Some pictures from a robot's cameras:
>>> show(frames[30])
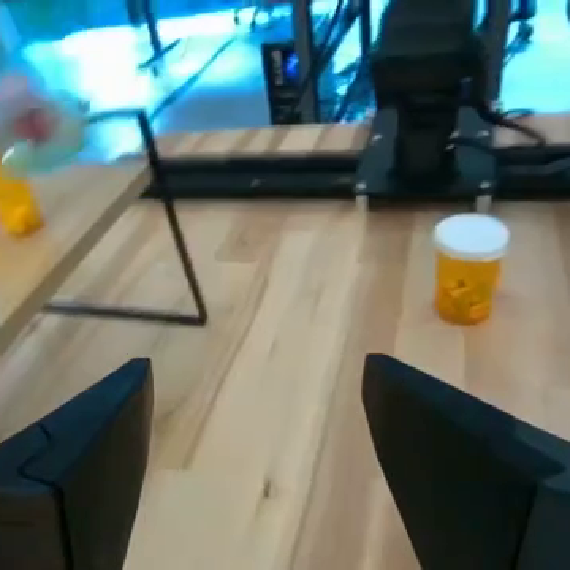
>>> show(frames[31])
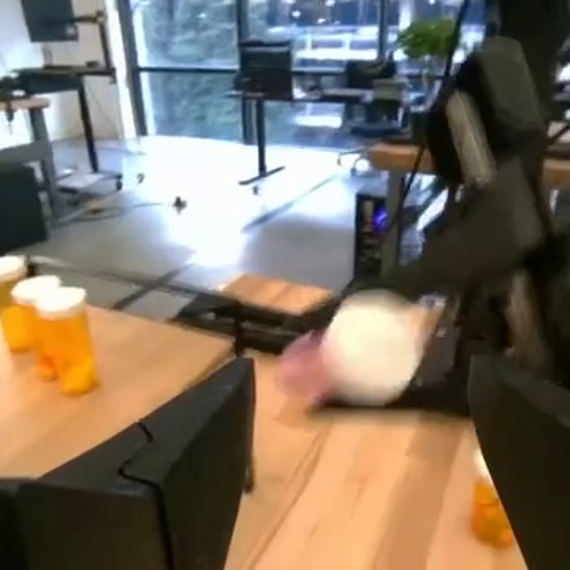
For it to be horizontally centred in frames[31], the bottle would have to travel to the right.
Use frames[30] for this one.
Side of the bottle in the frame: left.
